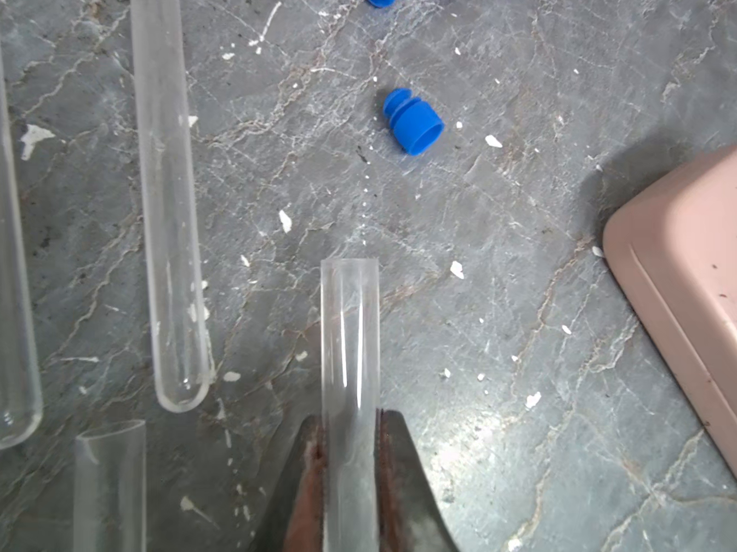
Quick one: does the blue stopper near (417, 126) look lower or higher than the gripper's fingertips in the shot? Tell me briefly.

The blue stopper near (417, 126) is higher in the shot.

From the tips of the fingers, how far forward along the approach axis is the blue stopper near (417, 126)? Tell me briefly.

The blue stopper near (417, 126) is 6.4 centimetres ahead.

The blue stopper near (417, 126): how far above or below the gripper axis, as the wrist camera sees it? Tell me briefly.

6.1 centimetres up in the tool frame.

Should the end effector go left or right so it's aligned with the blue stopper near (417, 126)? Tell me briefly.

From what I can see, right.

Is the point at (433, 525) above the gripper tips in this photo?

No.

